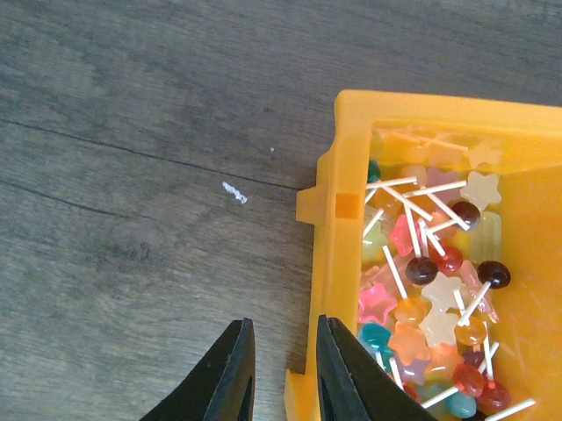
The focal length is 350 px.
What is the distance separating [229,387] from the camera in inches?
2.45

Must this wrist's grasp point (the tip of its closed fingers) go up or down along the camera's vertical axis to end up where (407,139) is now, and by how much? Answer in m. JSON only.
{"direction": "up", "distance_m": 0.062}

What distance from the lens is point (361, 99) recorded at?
9.9cm

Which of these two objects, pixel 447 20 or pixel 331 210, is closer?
pixel 331 210

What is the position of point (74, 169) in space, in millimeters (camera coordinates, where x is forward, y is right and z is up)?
(166, -103, 21)

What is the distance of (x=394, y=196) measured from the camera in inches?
6.51

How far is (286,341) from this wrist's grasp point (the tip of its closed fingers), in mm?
87

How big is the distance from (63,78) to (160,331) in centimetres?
13.3

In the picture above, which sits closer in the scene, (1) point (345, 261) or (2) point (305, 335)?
(1) point (345, 261)

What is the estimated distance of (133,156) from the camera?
169mm

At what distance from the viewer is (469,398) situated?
0.168 meters

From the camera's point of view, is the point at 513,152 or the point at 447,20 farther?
the point at 447,20

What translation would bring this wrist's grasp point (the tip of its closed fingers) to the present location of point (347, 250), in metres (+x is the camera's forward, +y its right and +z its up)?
(0.003, 0.017, 0.024)

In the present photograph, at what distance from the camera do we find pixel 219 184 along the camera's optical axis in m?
0.173

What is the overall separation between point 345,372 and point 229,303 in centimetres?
11.8

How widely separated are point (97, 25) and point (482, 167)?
0.664 feet

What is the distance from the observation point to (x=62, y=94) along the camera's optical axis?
16.6 cm

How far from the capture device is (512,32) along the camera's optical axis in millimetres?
188

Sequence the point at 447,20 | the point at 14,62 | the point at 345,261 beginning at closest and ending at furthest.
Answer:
the point at 345,261, the point at 14,62, the point at 447,20

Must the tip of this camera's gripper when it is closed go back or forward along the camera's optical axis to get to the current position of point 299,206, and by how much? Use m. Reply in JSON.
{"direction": "forward", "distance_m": 0.074}

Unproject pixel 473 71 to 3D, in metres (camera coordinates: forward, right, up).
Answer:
(0.186, 0.103, 0.078)

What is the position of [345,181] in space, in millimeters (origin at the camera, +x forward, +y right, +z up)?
(98, 17, 9)

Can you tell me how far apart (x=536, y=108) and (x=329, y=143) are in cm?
9.1

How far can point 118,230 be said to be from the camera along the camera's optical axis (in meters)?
0.168

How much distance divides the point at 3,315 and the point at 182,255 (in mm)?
89

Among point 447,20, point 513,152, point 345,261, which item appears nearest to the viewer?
point 345,261

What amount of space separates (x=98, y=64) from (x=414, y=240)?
6.97 inches
